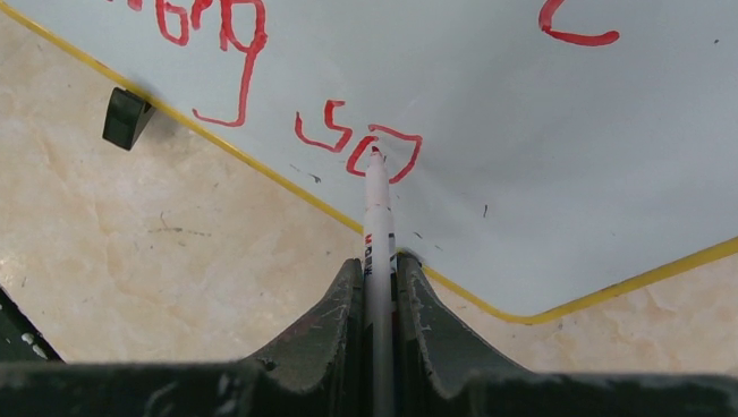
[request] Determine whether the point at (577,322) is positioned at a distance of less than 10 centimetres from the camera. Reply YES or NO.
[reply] NO
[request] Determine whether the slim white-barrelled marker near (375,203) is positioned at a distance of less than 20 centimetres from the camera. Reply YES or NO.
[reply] YES
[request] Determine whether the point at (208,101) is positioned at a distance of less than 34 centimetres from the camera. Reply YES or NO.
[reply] YES
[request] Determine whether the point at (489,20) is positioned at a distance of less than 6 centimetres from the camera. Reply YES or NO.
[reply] NO
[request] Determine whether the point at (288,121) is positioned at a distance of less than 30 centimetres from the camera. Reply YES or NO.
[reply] YES
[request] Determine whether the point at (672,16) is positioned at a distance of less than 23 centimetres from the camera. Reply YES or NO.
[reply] YES
